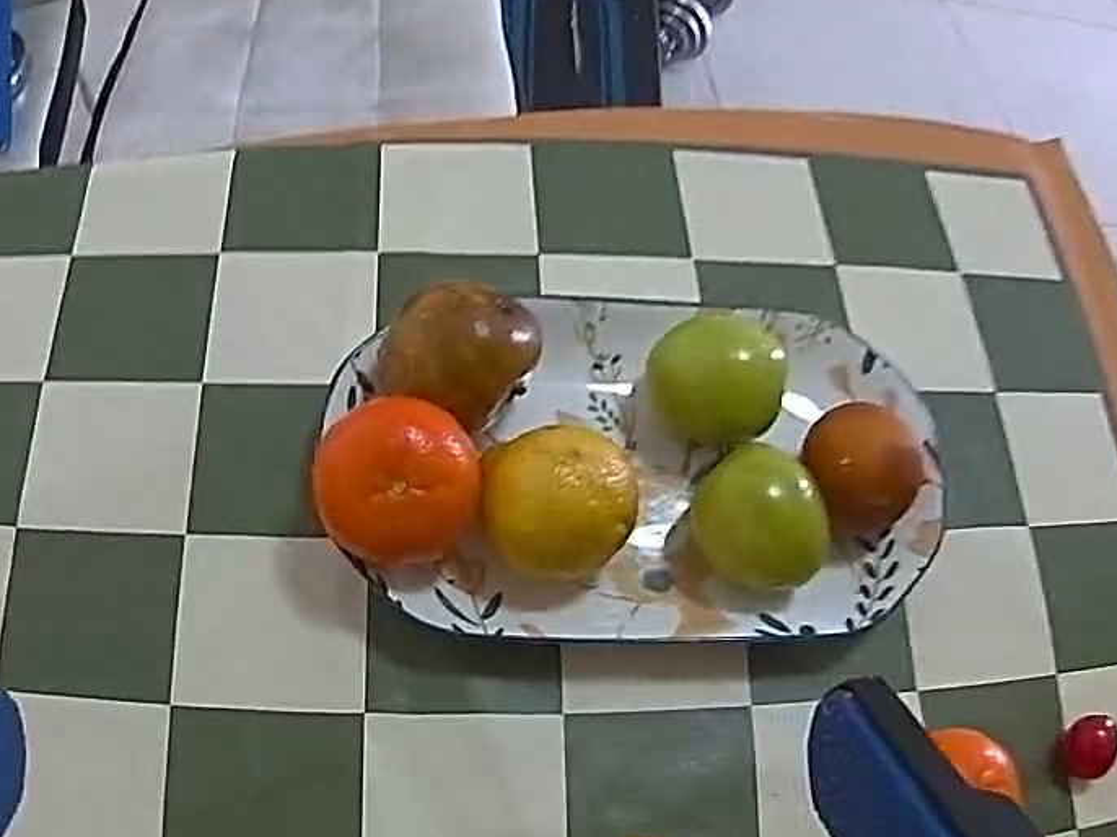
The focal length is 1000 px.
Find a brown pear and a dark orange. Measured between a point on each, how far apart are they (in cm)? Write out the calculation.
Brown pear: pixel (463, 346), depth ≈ 39.5 cm
Dark orange: pixel (399, 486), depth ≈ 36.9 cm
Gap across the image ≈ 5.9 cm
Depth gap = 39.5 − 36.9 = 2.6 cm
Distance = √(gap across the image² + depth gap²) = √(5.9² + 2.6²) = 6.4 cm
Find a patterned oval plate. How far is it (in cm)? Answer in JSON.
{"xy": [652, 596], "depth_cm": 40.4}
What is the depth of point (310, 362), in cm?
47.4
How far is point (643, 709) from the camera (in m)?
0.394
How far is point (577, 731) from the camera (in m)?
0.389
